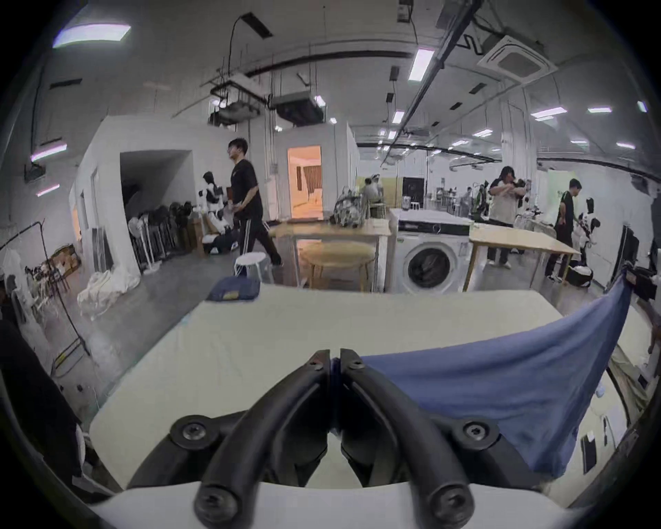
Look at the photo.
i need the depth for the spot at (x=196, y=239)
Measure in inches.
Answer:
154.7 in
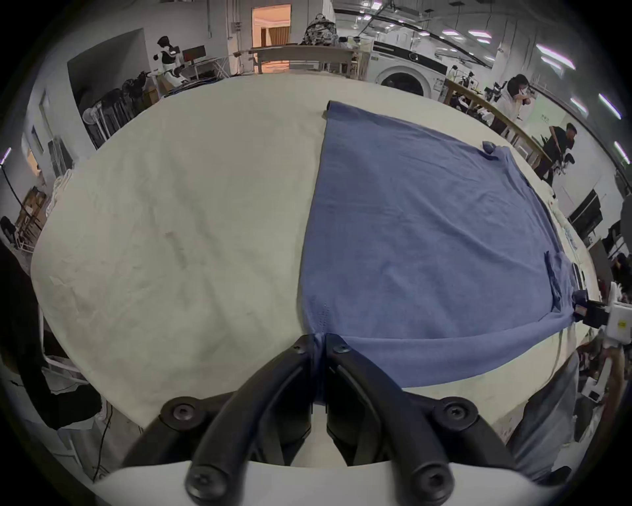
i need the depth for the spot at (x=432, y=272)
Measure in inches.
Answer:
7.0 in
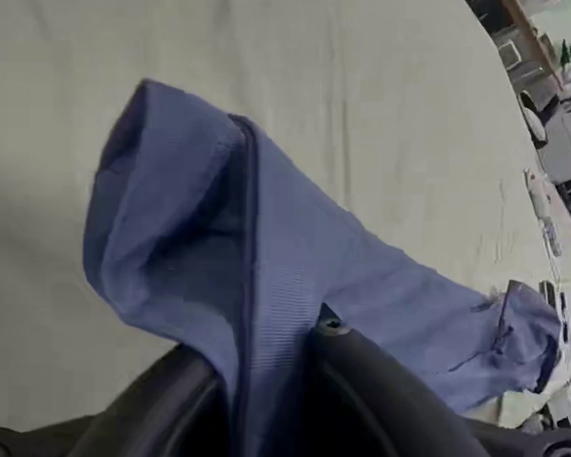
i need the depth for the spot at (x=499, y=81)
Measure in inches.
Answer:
41.3 in
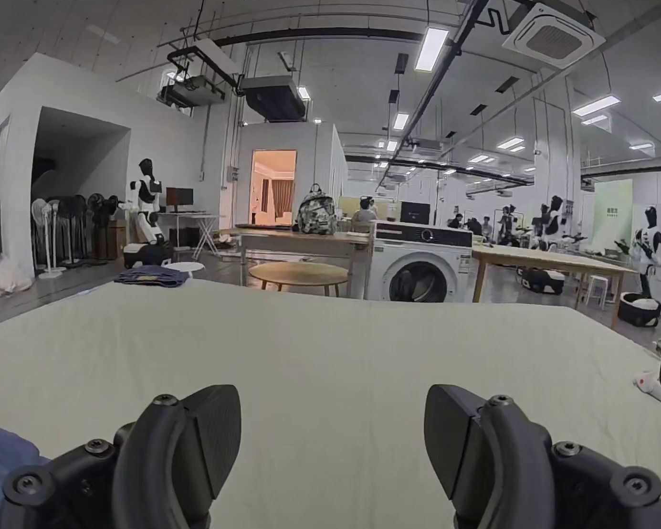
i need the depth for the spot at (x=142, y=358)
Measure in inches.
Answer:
17.7 in
